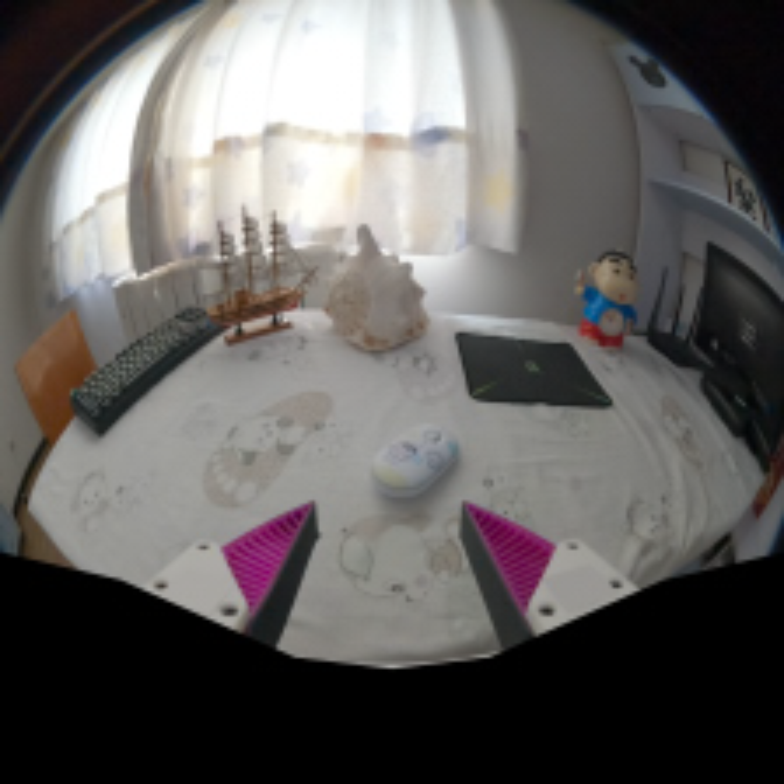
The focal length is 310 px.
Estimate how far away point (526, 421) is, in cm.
36.2
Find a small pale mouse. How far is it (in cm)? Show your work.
Pixel: (411, 463)
Edge pixels: (395, 442), (434, 482)
Span in the image = √((434 − 395)² + (482 − 442)²) = 56 px
Physical span ≈ 5.4 cm
Depth = focal length × physical span ÷ span in the image = 310 × 5.4 ÷ 56 = 29.9 cm
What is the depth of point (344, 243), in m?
0.737
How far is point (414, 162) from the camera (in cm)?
55.3
